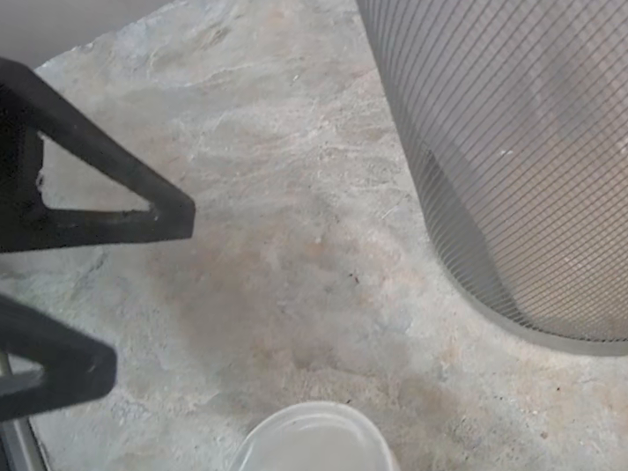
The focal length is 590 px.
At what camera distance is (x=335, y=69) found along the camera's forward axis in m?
0.50

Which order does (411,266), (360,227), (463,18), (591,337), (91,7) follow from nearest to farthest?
(463,18)
(591,337)
(411,266)
(360,227)
(91,7)

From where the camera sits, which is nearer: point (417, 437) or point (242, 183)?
point (417, 437)

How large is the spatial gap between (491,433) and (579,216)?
130 mm

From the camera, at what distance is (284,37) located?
21.56 inches

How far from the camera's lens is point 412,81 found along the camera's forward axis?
0.727 ft

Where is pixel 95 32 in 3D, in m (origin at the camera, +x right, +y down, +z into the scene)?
(-0.198, -0.184, 0.678)

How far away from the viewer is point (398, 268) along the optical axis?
372mm

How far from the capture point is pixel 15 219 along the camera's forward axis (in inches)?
10.79

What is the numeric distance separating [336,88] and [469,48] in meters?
0.31

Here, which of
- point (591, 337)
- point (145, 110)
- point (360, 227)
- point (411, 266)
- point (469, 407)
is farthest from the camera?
point (145, 110)

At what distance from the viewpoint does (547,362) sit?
0.997 feet

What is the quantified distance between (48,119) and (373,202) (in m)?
0.21

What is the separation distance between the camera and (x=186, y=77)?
55.0 cm

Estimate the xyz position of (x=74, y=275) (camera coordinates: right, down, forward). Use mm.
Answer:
(-148, 27, 452)

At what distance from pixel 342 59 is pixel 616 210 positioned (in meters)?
0.34

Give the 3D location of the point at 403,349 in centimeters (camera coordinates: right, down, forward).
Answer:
(5.3, 6.2, 33.8)

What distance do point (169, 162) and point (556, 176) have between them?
1.128 ft

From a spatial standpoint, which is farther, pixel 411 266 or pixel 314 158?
pixel 314 158

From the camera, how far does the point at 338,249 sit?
1.296 ft

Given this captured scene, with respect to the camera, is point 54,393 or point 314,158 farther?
point 314,158

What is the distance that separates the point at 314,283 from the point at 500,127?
205 mm

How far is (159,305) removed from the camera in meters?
0.41
